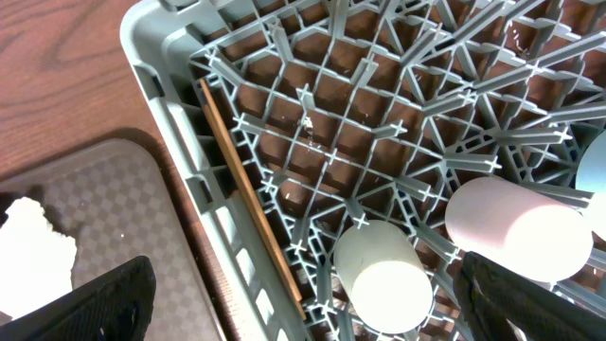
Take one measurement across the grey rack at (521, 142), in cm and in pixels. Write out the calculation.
True size ≈ 35.3 cm
Edges: (178, 170), (575, 170)
Size in pixels = 575 - 178 = 397 px
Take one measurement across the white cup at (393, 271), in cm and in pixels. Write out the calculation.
True size ≈ 6.0 cm
Edges: (348, 295), (419, 259)
Size in pixels = sqrt((419 - 348)^2 + (295 - 259)^2) = 80 px
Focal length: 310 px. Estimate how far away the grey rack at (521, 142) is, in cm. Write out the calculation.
Depth = focal length * true size / size in pixels = 310 * 35.3 / 397 = 27.6 cm
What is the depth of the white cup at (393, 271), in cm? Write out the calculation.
Depth = focal length * true size / size in pixels = 310 * 6.0 / 80 = 23.2 cm
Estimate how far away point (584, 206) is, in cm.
23.8
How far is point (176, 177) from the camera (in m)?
0.34
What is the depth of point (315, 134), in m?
0.32
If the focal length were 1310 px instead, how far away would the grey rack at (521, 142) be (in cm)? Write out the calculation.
Depth = focal length * true size / size in pixels = 1310 * 35.3 / 397 = 116.5 cm
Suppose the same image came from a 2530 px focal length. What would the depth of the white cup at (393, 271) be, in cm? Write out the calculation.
Depth = focal length * true size / size in pixels = 2530 * 6.0 / 80 = 189.8 cm
